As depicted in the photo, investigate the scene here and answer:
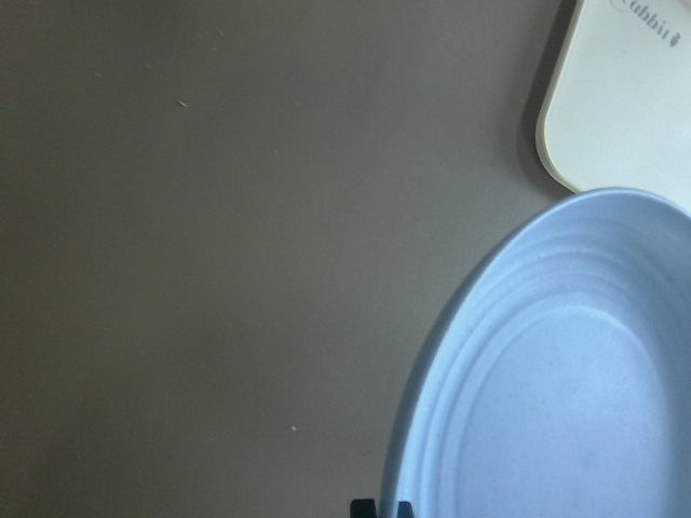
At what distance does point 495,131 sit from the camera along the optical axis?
0.334 meters

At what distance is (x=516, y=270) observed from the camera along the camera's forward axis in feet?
0.618

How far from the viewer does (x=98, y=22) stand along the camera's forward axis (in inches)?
9.35

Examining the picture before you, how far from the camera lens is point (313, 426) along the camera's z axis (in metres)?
0.275

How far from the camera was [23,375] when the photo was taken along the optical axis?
220mm

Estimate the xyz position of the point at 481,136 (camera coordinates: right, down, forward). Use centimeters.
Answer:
(8.8, -8.2, 32.8)

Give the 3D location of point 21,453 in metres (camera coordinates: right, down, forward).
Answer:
(-0.143, 0.084, 0.219)

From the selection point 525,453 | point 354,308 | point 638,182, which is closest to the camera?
point 525,453

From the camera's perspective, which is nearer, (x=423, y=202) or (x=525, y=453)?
(x=525, y=453)

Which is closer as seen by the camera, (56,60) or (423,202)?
(56,60)

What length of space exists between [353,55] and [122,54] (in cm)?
12.5

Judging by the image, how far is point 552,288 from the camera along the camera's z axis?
7.91 inches

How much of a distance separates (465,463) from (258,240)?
0.489ft

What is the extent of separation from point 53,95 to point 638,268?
0.270 metres

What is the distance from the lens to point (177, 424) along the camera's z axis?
24.6cm

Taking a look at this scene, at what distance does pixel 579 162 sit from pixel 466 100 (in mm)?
100

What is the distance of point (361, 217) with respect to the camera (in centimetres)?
29.1

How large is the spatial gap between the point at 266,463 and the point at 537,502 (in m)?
0.137

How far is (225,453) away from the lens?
255 mm

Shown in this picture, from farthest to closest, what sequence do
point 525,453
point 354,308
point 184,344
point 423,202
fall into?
point 423,202, point 354,308, point 184,344, point 525,453

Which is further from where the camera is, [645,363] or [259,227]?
[259,227]

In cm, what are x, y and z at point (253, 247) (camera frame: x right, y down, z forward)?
(-4.9, -0.8, 26.5)

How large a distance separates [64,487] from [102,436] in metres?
0.026
